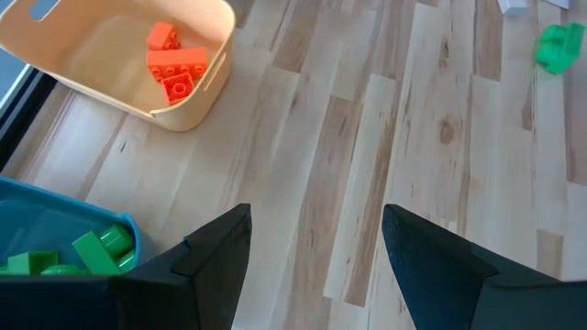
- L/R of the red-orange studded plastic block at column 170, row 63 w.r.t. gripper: left
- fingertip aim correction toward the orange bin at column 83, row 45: left 271 millimeters / up 74 millimeters
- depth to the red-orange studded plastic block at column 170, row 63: 333 millimeters
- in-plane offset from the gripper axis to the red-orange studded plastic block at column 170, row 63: left 153 millimeters / up 52 millimeters
